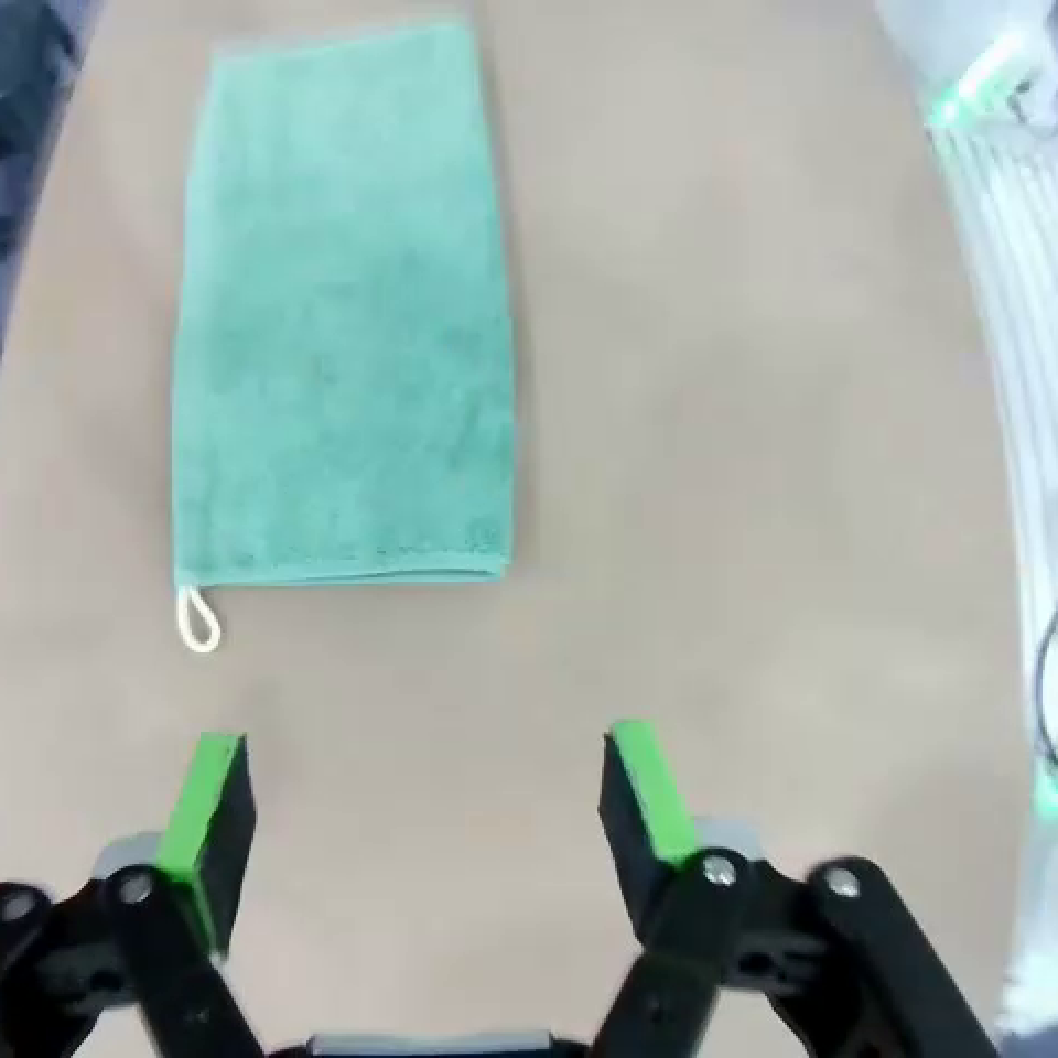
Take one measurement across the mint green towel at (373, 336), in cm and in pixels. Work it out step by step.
Actual size ≈ 17.8 cm
Opposite edges: (177, 336), (510, 336)
Apparent size = 510 − 177 = 333 px
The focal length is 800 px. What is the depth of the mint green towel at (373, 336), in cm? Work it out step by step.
Depth = focal length × actual size / apparent size = 800 × 17.8 / 333 = 42.8 cm
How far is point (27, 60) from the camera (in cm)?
100.4
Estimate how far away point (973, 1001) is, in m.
0.333
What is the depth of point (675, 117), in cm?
43.7
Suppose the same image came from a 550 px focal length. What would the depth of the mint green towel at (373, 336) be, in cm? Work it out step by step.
Depth = focal length × actual size / apparent size = 550 × 17.8 / 333 = 29.4 cm
